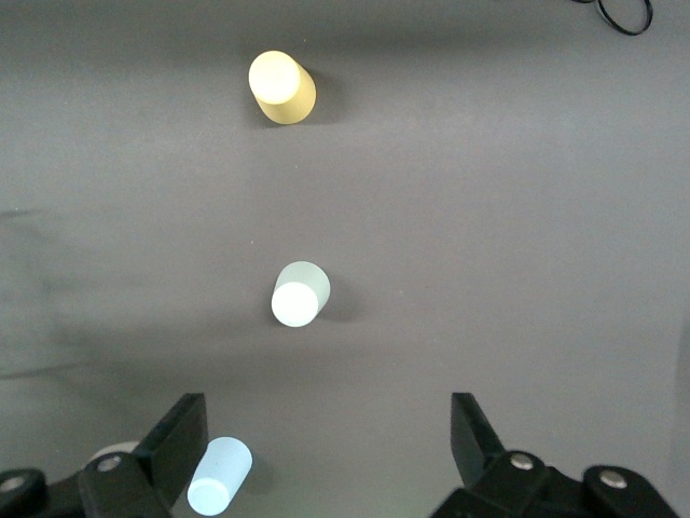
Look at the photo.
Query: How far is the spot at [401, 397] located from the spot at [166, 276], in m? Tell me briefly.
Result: Around 0.381 m, point to point.
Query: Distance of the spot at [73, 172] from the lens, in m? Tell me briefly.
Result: Around 0.565 m.
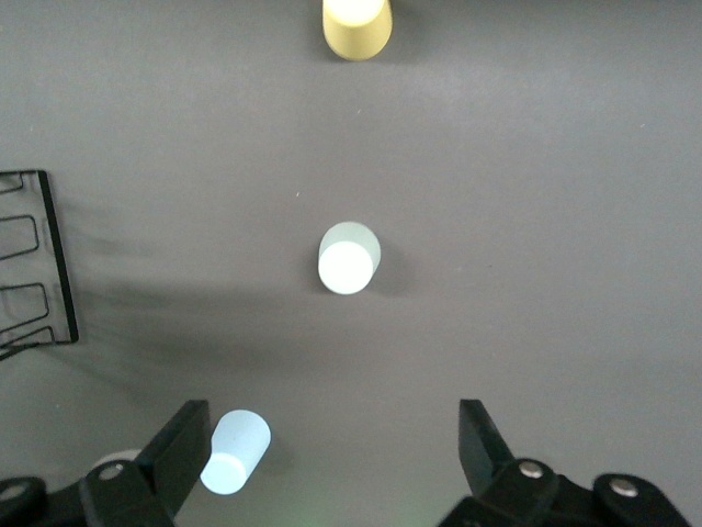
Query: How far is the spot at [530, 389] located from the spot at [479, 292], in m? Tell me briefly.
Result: Around 0.151 m, point to point.
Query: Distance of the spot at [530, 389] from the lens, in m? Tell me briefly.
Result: Around 0.554 m.
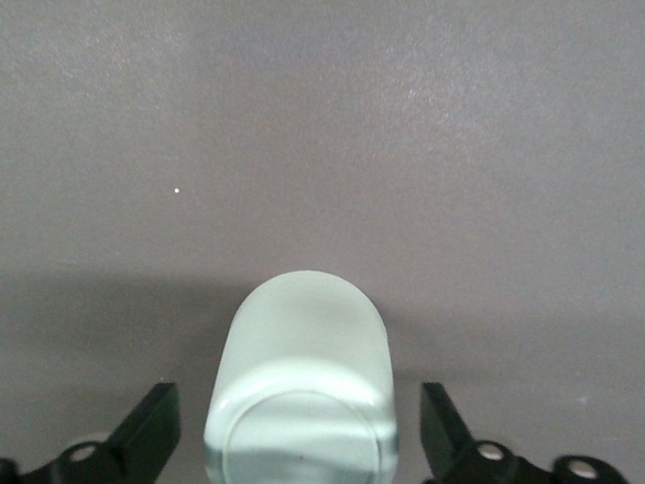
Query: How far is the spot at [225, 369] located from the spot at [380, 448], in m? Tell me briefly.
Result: Around 0.055 m, point to point.
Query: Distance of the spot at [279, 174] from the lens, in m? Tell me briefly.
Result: Around 0.192 m.
